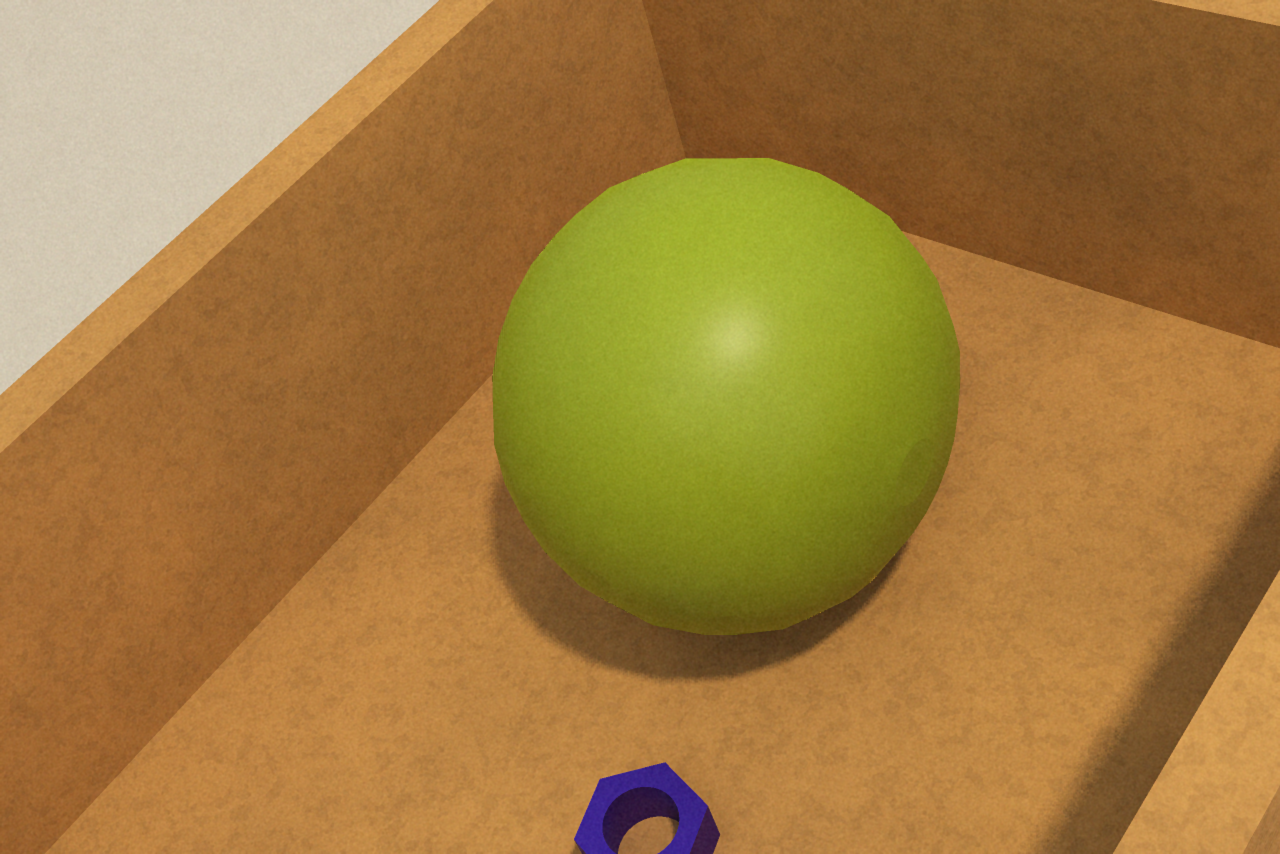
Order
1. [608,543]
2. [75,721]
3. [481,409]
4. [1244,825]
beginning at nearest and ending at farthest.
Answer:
[1244,825] → [608,543] → [75,721] → [481,409]

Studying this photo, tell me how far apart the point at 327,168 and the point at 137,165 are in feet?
0.551

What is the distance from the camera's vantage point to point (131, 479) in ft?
0.927

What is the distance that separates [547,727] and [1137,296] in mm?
141

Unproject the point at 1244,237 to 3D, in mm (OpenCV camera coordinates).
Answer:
(107, -34, 290)

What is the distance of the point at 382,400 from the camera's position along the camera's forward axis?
0.326 metres

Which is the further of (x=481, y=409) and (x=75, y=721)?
(x=481, y=409)

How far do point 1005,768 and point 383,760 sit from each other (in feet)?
0.356

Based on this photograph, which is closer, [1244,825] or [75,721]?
[1244,825]

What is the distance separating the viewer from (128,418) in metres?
0.278

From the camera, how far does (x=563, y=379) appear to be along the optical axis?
0.245 metres

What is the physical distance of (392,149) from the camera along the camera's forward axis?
0.305 m

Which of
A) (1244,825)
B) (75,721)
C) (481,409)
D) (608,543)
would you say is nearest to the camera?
(1244,825)

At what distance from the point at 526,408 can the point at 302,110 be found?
217 mm

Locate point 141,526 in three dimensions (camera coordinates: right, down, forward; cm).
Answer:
(-8.8, 1.8, 28.8)

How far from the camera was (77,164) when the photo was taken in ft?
1.467

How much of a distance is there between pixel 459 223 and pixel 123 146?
0.541 feet

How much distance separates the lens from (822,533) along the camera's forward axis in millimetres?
246

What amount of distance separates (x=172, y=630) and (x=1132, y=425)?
0.594ft

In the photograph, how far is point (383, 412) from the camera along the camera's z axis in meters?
0.327

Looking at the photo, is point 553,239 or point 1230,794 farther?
point 553,239

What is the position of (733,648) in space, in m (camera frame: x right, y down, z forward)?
(0.017, 0.039, 0.290)

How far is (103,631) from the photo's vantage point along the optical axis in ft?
0.949
